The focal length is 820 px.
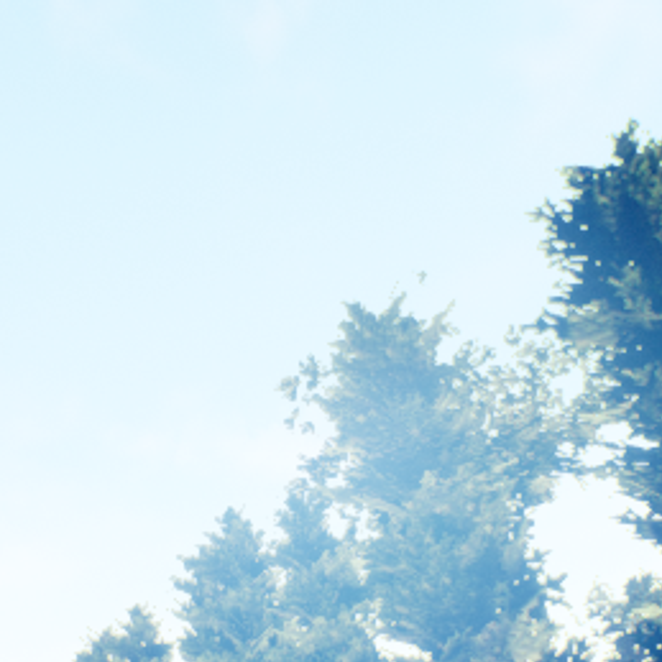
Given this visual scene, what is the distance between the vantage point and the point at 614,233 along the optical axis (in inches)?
599

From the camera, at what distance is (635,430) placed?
1301 centimetres

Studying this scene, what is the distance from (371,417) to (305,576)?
19.8 ft

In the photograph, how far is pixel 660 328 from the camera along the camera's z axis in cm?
1384

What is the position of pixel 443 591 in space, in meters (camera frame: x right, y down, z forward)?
(2.36, 5.58, 16.85)

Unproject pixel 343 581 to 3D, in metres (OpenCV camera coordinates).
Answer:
(0.35, 7.20, 22.48)

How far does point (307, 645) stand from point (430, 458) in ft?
20.5

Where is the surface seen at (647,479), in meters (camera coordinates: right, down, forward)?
(4.87, 2.40, 12.97)

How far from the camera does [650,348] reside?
46.4ft

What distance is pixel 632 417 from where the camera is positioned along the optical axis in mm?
13547

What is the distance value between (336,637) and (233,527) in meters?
6.78

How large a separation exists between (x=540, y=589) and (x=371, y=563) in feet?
12.0

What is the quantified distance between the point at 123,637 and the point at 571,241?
28010 millimetres

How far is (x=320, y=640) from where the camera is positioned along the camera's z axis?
21.0m

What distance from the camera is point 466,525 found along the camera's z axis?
18.0 m

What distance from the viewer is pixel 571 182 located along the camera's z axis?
1605 cm

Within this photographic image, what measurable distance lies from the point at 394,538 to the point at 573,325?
20.0 ft

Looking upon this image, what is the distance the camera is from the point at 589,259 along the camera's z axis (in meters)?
15.0
